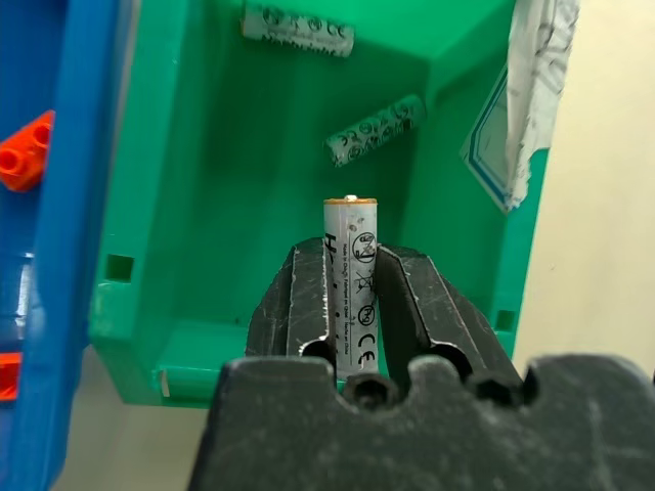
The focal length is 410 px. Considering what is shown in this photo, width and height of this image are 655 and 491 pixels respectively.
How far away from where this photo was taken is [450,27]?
184 mm

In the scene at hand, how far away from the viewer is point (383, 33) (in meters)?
0.199

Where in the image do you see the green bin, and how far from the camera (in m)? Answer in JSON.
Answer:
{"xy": [205, 153], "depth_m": 0.185}

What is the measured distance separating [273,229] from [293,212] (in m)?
0.013

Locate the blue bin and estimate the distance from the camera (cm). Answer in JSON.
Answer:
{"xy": [61, 153], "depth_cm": 10.8}

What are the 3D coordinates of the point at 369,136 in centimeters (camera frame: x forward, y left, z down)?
(19.7, -2.3, -5.3)

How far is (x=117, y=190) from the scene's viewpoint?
0.107m

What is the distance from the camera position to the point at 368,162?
207mm

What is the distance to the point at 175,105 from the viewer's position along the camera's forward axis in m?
0.116

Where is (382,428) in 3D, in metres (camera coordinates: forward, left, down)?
(0.050, -0.007, 0.023)

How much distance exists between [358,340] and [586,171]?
237 millimetres

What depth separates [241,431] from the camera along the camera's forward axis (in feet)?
0.162

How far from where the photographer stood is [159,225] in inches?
4.69

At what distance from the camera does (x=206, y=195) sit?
0.187 meters

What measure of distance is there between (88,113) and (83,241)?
36mm

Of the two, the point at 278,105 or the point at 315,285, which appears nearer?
the point at 315,285

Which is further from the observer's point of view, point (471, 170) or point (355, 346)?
point (471, 170)

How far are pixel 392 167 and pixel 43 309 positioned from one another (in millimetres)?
162
